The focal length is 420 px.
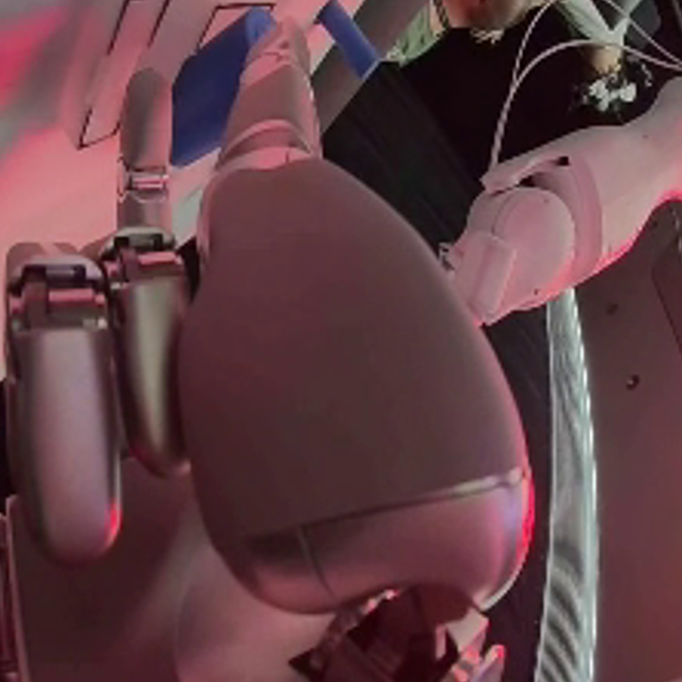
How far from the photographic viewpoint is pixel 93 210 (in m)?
0.18

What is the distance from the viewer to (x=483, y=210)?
0.36 metres

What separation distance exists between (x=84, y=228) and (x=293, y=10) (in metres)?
0.15

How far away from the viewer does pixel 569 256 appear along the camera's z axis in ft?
1.12

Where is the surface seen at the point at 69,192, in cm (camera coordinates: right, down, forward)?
(-11.7, -4.8, 14.6)

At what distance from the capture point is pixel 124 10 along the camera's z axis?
79mm

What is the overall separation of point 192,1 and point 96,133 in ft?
0.16

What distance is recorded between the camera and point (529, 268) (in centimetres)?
33.2

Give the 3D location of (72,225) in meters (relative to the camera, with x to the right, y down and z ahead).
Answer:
(-0.133, -0.042, 0.171)

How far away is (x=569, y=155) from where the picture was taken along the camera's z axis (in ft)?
1.17

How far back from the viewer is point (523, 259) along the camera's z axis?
1.084 feet

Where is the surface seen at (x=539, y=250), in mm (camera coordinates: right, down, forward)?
(166, -51, 329)

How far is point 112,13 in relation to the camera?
0.08 m

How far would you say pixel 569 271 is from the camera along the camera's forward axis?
35.7 centimetres
